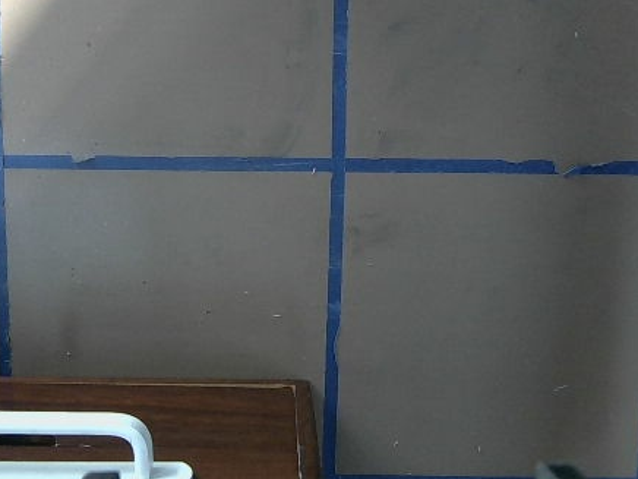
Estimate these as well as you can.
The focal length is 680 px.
Q1. Can you tell how far the spot at pixel (x=340, y=161) is from the camera? (Unit: inches) Digits only.
A1. 19.0

Q2. The spot at pixel (x=467, y=50) is how far from the camera? (Unit: inches) Digits only.
A2. 18.7

Q3. From this vantage point, how far off is the spot at pixel (x=231, y=394)? (Unit: inches) Digits only.
A3. 18.4

Q4. distance from camera to the spot at pixel (x=265, y=117)? (Unit: inches) Digits only.
A4. 18.7

Q5. How far away from the viewer does the spot at pixel (x=107, y=161) sit? (Unit: inches) Digits only.
A5. 18.6

Q6. How far away from the viewer does the spot at pixel (x=479, y=120) sit? (Unit: inches) Digits only.
A6. 19.0

Q7. Give me the range from the camera to the spot at pixel (x=338, y=62). (Unit: inches) Digits only.
A7. 18.6

Q8. If you stretched a string from the spot at pixel (x=231, y=394) straight to the spot at pixel (x=338, y=62), how long would it be? (Unit: inches) Digits only.
A8. 9.5

